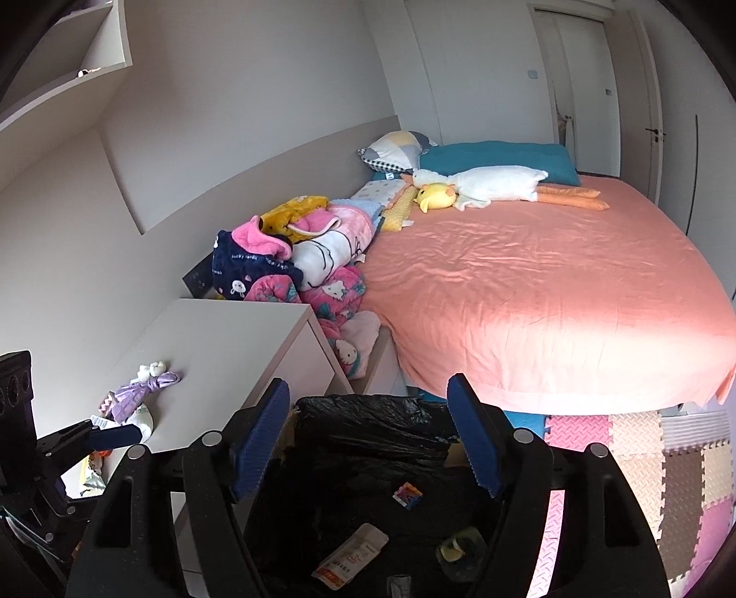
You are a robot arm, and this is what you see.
1. For this image, determine the depth of the bag at (x=368, y=414). [millimeters]
417
2. What is the true 3D distance from the point at (x=154, y=338) to the point at (x=205, y=237) (millimeters)?
367
3. How far does the camera sit from the pink bed at (x=529, y=285) (millimeters)?
795
4. Could you tell me how far apart the bag at (x=368, y=414) and the point at (x=307, y=173) really are (millimeters)?
1171
5. Okay, how far behind the point at (x=352, y=484) does the point at (x=502, y=346) sit (millimeters)?
282
